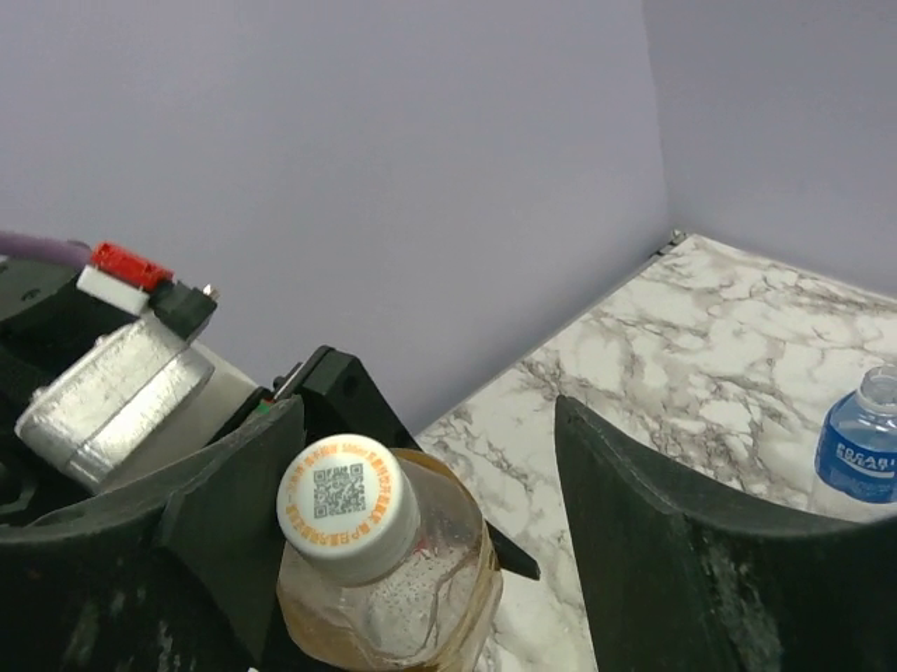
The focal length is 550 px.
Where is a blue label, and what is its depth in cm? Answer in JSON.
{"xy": [855, 469], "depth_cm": 40.5}
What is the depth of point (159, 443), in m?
0.15
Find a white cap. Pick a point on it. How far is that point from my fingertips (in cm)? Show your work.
Where the fingertips would meet: pixel (431, 412), depth: about 14.9 cm
White cap: pixel (346, 503), depth: about 11.2 cm
Ahead = object depth - fingertip depth = 11.2 - 14.9 = -3.7 cm
Right of the fingertips: about -1.6 cm
Down from the fingertips: about 1.4 cm
Straight-line distance = sqrt(ahead^2 + right^2 + down^2) = sqrt((-3.7)^2 + (-1.6)^2 + 1.4^2) = 4.3 cm
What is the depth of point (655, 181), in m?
0.85
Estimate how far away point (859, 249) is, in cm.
67.1
